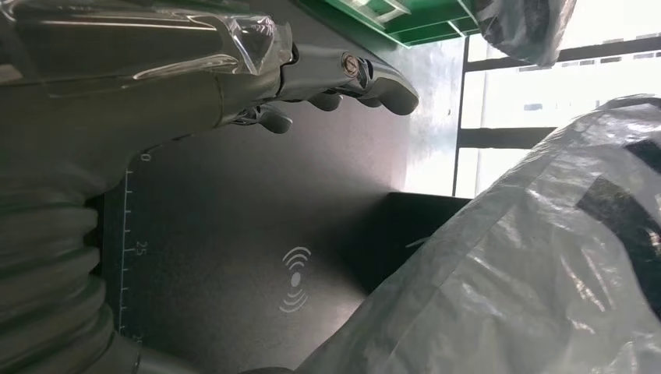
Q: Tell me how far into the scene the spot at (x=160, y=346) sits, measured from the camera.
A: approximately 15.8 centimeters
